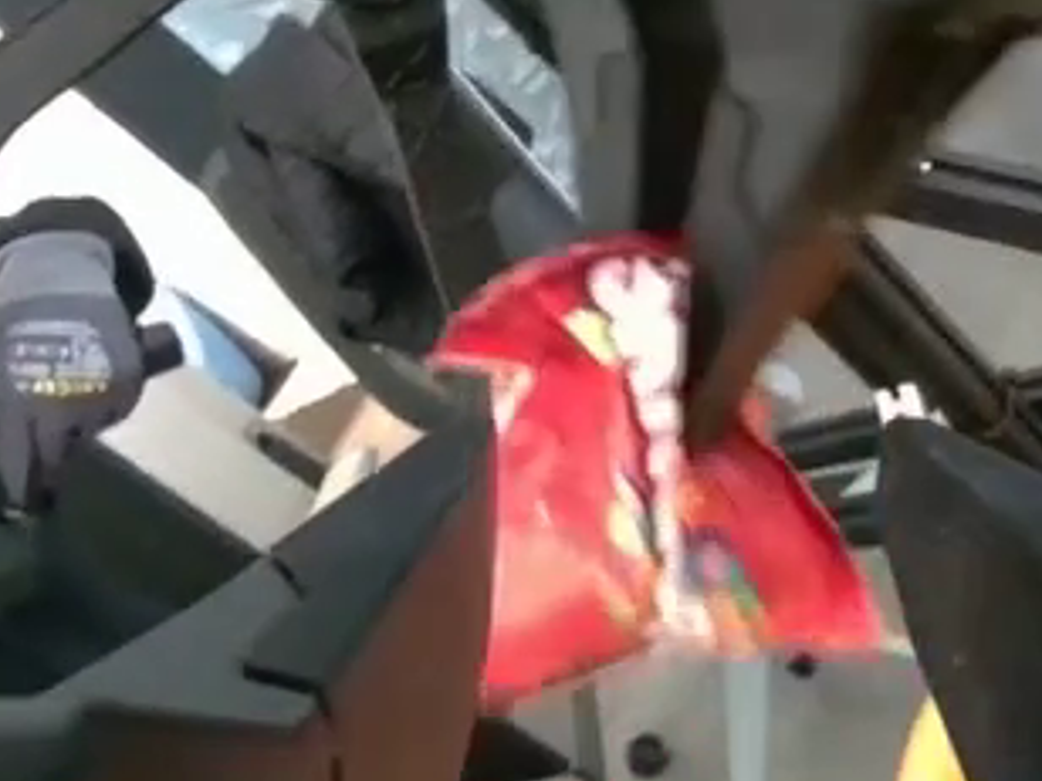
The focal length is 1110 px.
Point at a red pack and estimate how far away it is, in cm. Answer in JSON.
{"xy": [678, 549], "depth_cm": 13.5}
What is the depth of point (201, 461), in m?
3.378
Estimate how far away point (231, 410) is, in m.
3.535
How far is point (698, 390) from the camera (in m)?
0.136
